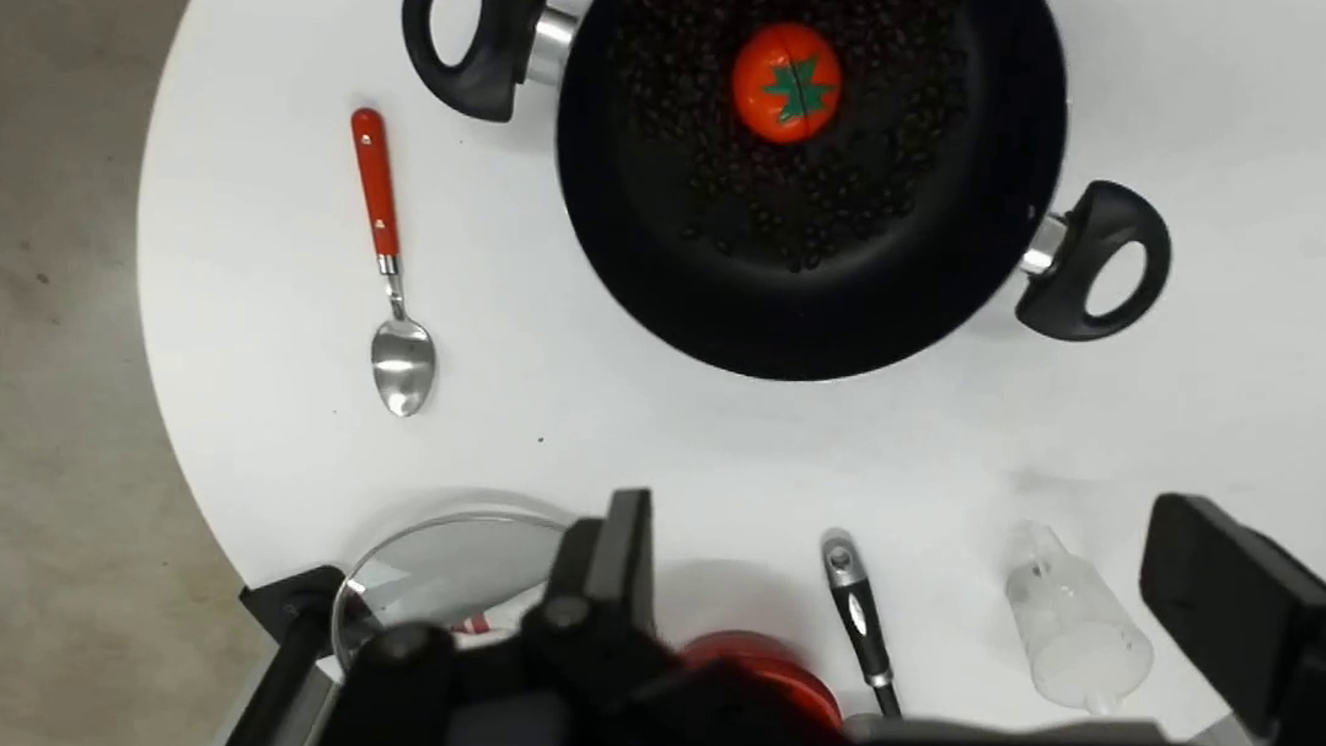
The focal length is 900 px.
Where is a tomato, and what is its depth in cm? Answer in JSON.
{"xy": [788, 81], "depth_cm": 45.7}
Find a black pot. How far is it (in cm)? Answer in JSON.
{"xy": [800, 328], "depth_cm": 51.7}
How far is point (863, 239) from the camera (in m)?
0.540
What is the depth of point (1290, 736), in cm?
8.9
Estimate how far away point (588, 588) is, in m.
0.124
